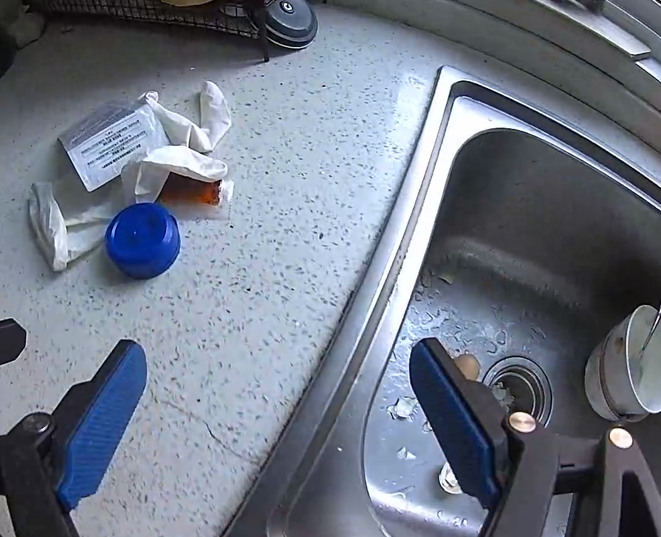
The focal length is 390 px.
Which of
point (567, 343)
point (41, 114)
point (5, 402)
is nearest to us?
point (5, 402)

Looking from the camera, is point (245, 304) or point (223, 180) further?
point (223, 180)

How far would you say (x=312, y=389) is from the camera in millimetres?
186

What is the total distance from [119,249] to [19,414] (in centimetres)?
12.1

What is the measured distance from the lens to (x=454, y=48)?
1.125ft

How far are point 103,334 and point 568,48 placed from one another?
48.1 cm

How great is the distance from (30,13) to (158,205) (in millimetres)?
404

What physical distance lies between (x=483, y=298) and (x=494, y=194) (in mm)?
130

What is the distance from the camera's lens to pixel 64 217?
204 mm

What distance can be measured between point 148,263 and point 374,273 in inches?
4.99

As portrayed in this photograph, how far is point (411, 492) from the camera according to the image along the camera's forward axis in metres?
0.336

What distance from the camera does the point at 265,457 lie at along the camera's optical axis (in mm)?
173

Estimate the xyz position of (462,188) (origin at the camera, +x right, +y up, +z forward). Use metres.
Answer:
(0.129, 0.075, 0.352)

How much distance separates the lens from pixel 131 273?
198 millimetres

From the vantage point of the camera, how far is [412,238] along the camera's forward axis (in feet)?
0.783

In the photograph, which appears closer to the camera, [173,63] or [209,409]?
[209,409]

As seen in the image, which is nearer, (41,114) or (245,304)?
(245,304)

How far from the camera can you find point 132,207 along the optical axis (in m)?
0.205

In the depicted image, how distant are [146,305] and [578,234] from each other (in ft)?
1.393

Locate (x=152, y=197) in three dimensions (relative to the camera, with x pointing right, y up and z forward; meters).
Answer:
(-0.107, 0.042, 0.213)

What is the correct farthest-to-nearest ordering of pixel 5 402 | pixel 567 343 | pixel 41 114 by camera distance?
1. pixel 567 343
2. pixel 41 114
3. pixel 5 402

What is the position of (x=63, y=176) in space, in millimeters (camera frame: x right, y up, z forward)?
(-198, 67, 232)

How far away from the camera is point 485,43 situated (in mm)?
338
